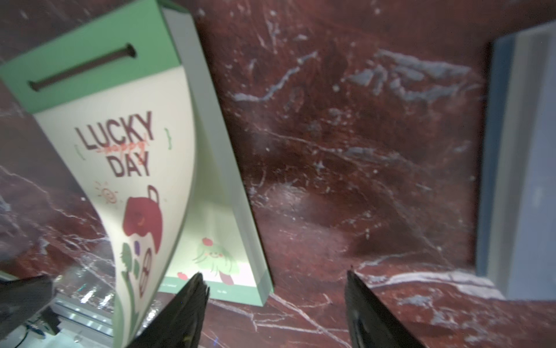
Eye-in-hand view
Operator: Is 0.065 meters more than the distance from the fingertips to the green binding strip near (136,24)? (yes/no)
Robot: no
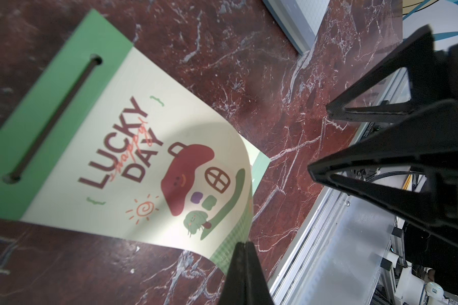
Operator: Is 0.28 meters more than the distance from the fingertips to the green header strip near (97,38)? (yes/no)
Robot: yes
